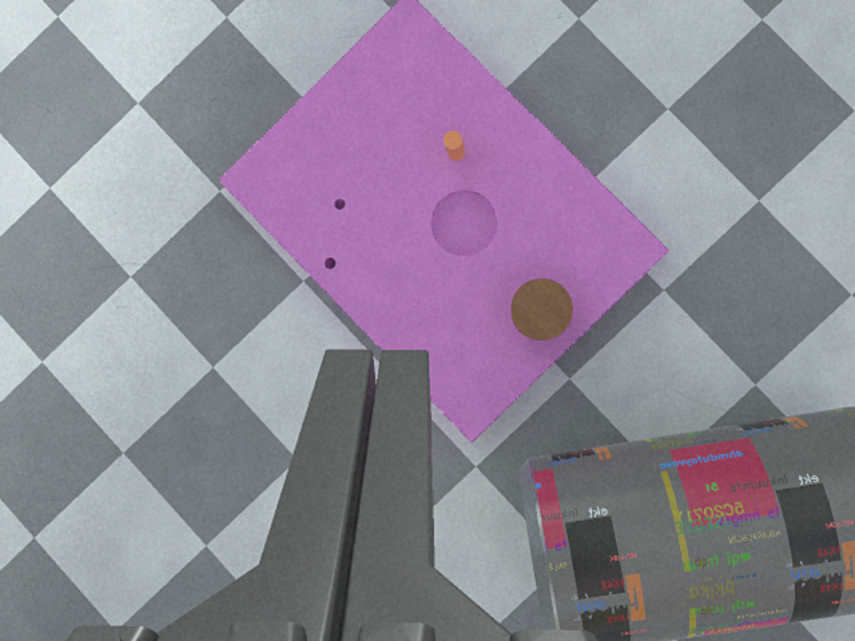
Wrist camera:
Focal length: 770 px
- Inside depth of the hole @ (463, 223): 4 millimeters
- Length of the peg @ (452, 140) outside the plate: 18 millimeters
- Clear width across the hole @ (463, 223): 25 millimeters
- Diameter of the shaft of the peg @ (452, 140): 7 millimeters
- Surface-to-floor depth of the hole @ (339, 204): 6 millimeters
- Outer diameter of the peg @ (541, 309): 23 millimeters
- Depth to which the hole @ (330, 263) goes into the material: 8 millimeters
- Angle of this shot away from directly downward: 7°
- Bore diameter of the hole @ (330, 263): 4 millimeters
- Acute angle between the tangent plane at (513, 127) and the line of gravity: 90°
